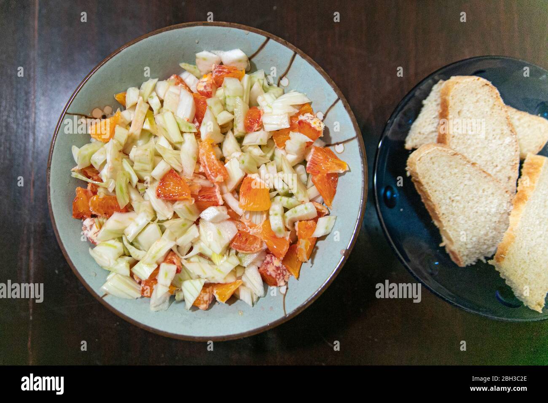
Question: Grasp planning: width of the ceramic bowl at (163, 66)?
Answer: roughly 8.8 in

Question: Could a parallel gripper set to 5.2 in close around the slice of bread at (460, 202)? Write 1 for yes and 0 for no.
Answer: 1

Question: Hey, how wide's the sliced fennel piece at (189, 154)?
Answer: Probably around 0.5 in.

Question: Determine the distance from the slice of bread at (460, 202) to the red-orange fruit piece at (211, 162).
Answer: Best guess: 7.6 in.

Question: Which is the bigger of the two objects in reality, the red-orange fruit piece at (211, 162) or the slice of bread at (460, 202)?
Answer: The slice of bread is the bigger object.

